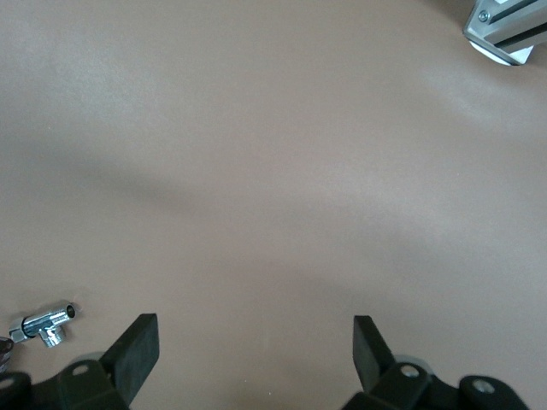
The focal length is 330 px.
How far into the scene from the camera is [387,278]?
399mm

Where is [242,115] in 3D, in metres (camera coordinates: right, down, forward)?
(-0.035, -0.097, 0.347)

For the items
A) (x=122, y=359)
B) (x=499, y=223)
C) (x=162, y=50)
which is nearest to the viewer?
(x=122, y=359)

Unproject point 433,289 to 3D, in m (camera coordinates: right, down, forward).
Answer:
(0.195, 0.100, 0.409)

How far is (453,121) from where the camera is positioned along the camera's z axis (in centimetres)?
37.4

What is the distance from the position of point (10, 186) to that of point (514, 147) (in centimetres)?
55.6

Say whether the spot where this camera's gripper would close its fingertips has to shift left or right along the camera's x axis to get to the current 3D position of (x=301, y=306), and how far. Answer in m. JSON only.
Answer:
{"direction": "right", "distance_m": 0.040}

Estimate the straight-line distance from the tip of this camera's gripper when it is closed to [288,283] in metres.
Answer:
0.224

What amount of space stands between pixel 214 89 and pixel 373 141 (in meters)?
0.180

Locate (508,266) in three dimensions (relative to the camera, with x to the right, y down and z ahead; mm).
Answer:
(294, 74, 415)

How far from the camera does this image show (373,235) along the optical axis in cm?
38.7

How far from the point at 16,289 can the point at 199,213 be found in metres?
0.211

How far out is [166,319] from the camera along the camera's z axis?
37.6cm

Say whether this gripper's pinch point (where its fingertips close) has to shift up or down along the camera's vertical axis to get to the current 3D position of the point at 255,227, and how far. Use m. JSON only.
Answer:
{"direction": "up", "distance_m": 0.041}

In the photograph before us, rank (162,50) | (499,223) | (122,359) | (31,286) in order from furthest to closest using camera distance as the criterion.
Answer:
(499,223), (31,286), (162,50), (122,359)

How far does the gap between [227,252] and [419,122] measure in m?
0.259

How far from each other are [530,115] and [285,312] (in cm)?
36.7

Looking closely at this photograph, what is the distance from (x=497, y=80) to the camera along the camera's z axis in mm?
371

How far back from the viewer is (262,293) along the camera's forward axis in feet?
1.260

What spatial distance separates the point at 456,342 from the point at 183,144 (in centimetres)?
41.8

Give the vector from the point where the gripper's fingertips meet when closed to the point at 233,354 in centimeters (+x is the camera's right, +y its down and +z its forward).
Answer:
(-4.0, 11.1, 22.9)

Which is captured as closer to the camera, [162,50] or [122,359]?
[122,359]

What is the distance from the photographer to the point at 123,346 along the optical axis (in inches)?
4.73

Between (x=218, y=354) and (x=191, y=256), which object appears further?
(x=218, y=354)

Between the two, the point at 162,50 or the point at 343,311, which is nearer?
the point at 162,50

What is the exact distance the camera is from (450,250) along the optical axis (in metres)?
0.402

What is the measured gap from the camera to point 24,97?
0.321 meters
